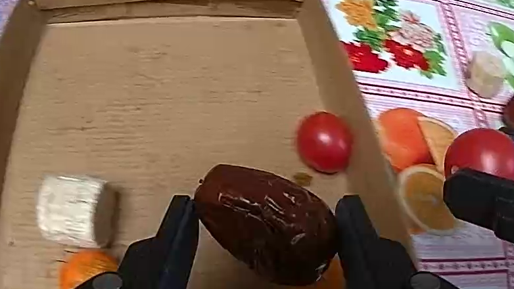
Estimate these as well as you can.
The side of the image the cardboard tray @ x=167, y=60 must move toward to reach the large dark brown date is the right.
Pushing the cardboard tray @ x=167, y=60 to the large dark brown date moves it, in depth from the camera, closer
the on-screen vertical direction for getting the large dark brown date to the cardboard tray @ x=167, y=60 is up
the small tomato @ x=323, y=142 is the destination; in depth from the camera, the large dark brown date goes farther
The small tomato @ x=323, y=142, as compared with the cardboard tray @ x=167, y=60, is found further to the right in the image.
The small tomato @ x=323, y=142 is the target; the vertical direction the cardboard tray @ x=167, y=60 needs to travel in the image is down.
